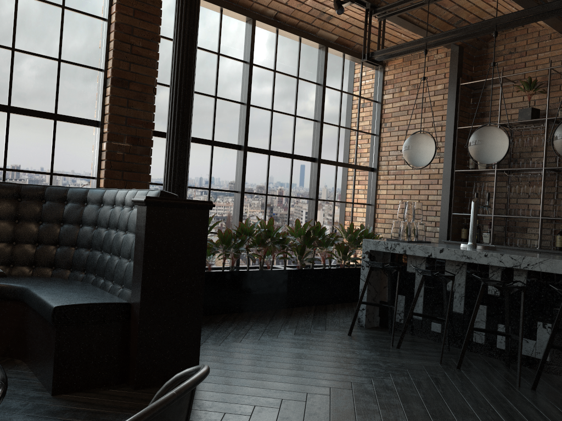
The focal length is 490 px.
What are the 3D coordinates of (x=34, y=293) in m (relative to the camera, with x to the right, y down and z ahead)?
(-1.54, 0.52, 3.05)

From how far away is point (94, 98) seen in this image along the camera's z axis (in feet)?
15.7

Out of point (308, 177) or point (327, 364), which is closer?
point (327, 364)

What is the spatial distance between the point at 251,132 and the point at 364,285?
244 centimetres

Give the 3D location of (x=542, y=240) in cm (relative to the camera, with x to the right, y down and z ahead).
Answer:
(300, 34, 559)

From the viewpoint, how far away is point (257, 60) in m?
6.01

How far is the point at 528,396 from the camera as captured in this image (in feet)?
10.6

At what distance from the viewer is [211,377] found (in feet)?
10.5

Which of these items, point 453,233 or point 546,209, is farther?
point 453,233

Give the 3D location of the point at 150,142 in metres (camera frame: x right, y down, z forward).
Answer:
(-1.33, -0.70, 4.96)

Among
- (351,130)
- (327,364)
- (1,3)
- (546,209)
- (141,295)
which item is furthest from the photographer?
(351,130)

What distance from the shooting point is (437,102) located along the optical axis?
21.9 ft

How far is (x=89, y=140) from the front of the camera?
15.7 feet

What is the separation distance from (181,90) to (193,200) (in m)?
1.30

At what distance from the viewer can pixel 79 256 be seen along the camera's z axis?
3.70 m

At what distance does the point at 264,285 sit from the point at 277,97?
95.4 inches

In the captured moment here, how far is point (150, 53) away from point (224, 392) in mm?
3482

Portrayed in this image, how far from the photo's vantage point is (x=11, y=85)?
14.2 ft

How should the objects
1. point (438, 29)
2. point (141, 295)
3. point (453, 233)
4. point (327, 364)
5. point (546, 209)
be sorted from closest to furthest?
point (141, 295), point (327, 364), point (546, 209), point (438, 29), point (453, 233)

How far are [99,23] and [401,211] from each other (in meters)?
3.57

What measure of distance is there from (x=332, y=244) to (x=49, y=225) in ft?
12.1

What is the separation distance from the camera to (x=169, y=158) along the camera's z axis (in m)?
3.94

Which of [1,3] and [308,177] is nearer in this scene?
[1,3]
